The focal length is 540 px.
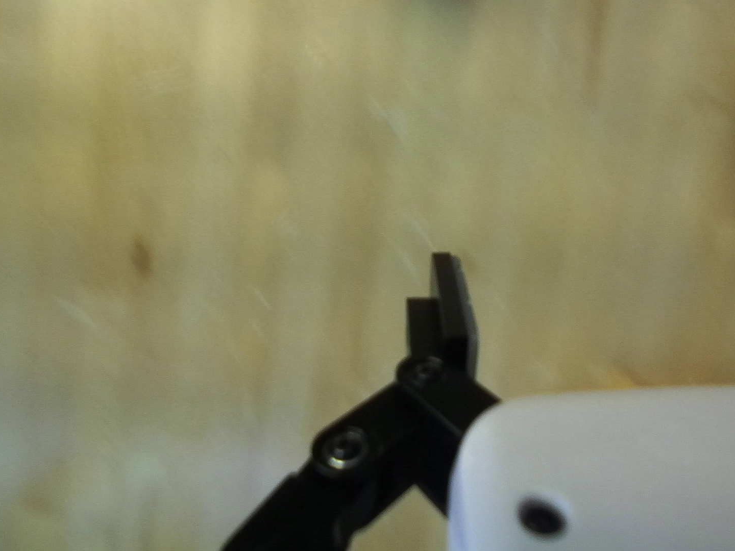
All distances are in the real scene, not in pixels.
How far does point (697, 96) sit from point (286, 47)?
0.243 meters

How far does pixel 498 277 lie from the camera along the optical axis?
0.323 m

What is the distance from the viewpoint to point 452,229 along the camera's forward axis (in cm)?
31.8

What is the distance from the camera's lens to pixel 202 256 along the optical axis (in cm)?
31.9

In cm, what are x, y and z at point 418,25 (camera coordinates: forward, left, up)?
(30.1, -2.9, 14.2)

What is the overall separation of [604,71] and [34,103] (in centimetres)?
32.4

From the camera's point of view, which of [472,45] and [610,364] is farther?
[610,364]

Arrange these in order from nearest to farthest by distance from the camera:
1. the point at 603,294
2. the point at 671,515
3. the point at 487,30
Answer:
the point at 671,515, the point at 487,30, the point at 603,294

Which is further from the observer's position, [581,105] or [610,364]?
[610,364]

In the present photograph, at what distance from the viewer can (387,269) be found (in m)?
0.322

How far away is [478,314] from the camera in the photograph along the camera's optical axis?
12.83 inches

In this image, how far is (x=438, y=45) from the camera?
30.2 centimetres

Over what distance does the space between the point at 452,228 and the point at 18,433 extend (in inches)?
11.39

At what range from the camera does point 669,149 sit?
31.3cm

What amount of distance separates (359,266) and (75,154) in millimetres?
172

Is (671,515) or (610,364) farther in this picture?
(610,364)

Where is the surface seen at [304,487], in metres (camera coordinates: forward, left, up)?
(0.100, 0.011, -0.039)

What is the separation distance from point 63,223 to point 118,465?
14.9 centimetres

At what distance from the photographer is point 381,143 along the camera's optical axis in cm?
31.0

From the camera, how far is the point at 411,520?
1.129ft

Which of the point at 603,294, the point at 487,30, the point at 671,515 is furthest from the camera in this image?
the point at 603,294

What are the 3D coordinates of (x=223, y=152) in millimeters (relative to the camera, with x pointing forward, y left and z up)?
(311, 82, 71)

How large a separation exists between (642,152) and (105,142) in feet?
1.026
